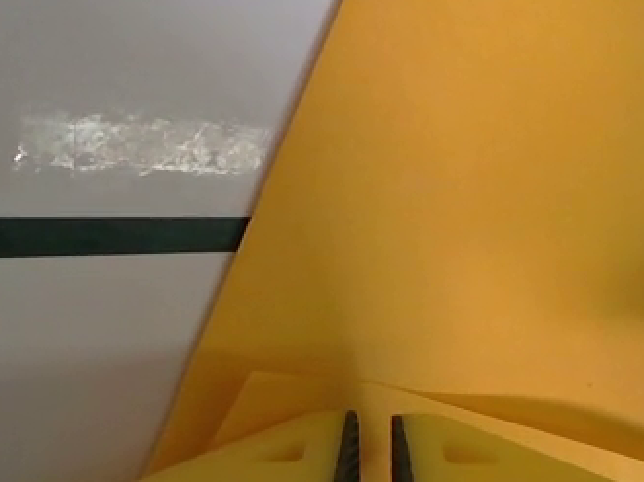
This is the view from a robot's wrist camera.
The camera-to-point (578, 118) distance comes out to 11 cm.
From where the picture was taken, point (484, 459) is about 8 cm away.
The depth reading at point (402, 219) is 10 cm.
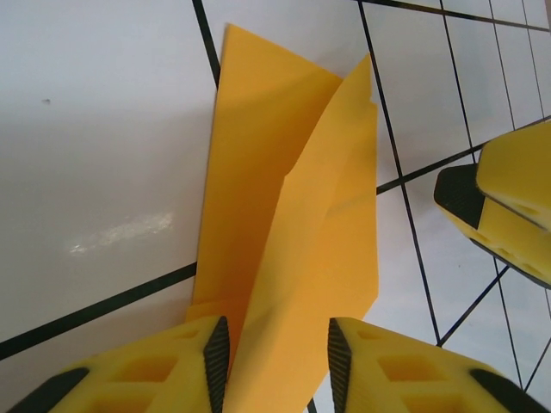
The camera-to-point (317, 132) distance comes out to 15 cm.
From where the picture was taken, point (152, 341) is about 8 cm away.
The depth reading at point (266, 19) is 14 cm.
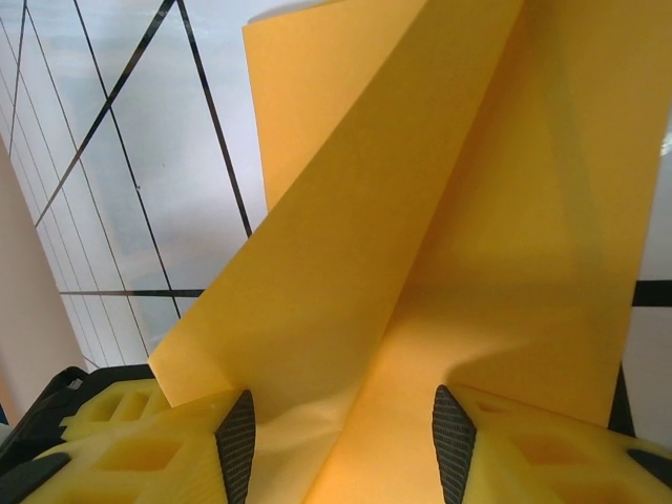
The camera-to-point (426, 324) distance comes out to 9 cm.
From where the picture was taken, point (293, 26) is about 9 cm away.
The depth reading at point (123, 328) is 34 cm.
